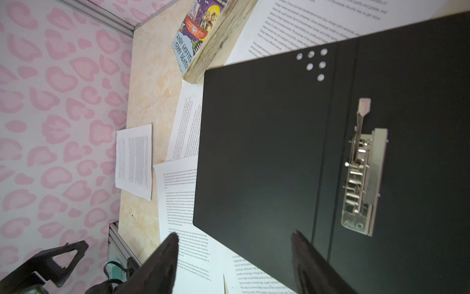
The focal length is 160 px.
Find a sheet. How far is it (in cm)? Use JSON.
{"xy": [133, 139], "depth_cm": 56.4}
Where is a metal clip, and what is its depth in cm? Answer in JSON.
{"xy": [364, 165], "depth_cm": 16.9}
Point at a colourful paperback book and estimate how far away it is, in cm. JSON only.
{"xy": [203, 14], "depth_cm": 31.8}
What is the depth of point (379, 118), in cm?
17.3
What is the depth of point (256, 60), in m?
0.268
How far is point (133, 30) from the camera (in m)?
0.626
